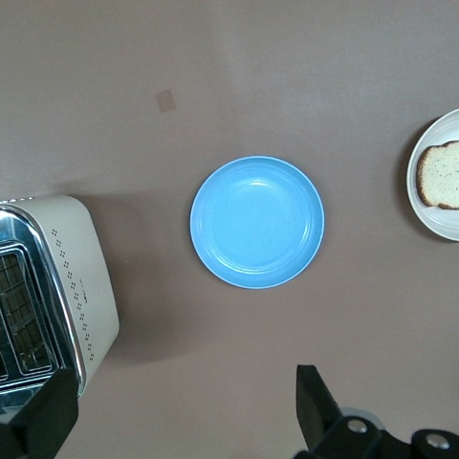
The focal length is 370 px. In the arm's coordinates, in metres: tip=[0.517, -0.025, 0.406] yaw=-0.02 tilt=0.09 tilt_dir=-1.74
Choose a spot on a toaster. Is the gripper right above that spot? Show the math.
Toaster: at (19, 306)
Spot straight below the gripper: (209, 227)
Error right in the picture ≈ -0.218 m
Error up in the picture ≈ -0.063 m
Picture right, in the arm's axes = (cos(yaw), sin(yaw)) = (cos(-0.02), sin(-0.02)) = (1.000, -0.020)
Picture up, in the arm's axes = (-sin(yaw), cos(yaw)) = (0.020, 1.000)
Move = error right × picture right + error up × picture up = -0.218 × (1.000, -0.020) + (-0.063) × (0.020, 1.000) = (-0.219, -0.059) m
New position = tip + move = (0.517, -0.025) + (-0.219, -0.059) = (0.298, -0.084) m
Distance to move = √((-0.219)² + (-0.059)²) = 0.227 m
Lined up (within 0.02 m)? 0.227 ≥ 0.02, so no
